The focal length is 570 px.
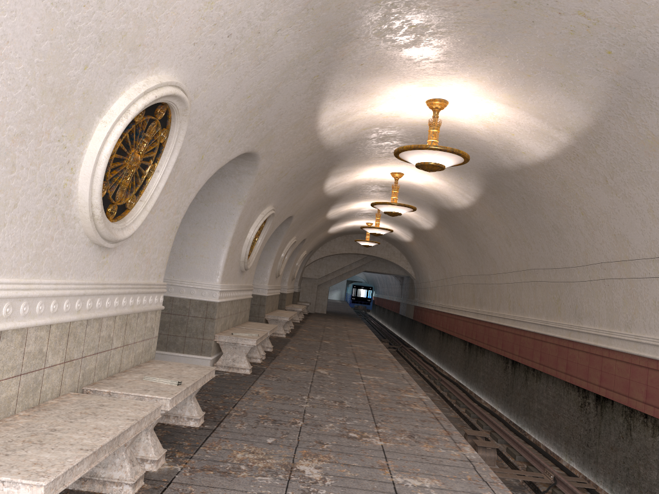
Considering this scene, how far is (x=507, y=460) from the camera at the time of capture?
30.5ft

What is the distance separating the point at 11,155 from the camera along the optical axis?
264cm

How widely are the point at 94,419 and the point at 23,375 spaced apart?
452 millimetres

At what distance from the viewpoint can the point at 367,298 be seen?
53446 mm

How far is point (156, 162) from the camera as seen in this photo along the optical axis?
170 inches

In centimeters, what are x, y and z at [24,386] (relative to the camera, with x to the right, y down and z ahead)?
(-167, 76, 312)

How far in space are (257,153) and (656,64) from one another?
419 centimetres

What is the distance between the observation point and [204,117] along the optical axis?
472 centimetres

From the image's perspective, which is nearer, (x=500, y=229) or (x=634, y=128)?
(x=634, y=128)

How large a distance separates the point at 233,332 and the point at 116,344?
14.4 ft

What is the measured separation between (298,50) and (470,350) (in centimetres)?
1279

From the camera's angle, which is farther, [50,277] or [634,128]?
[634,128]

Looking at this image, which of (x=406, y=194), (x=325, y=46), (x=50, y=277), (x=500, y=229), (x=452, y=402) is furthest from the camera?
(x=406, y=194)

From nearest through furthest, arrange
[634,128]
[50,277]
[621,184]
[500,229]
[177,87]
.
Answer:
[50,277] < [177,87] < [634,128] < [621,184] < [500,229]

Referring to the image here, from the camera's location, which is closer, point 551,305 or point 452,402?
point 551,305

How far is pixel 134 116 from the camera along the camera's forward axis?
11.2ft

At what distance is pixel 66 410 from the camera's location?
3.25m

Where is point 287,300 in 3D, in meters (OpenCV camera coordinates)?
(-1.53, 1.99, 21.10)

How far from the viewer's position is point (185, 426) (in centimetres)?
505

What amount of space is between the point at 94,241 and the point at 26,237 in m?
0.76

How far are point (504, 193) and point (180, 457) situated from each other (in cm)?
791

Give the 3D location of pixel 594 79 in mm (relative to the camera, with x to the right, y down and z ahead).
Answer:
(2653, -1680, 5718)

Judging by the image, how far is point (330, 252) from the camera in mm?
26780
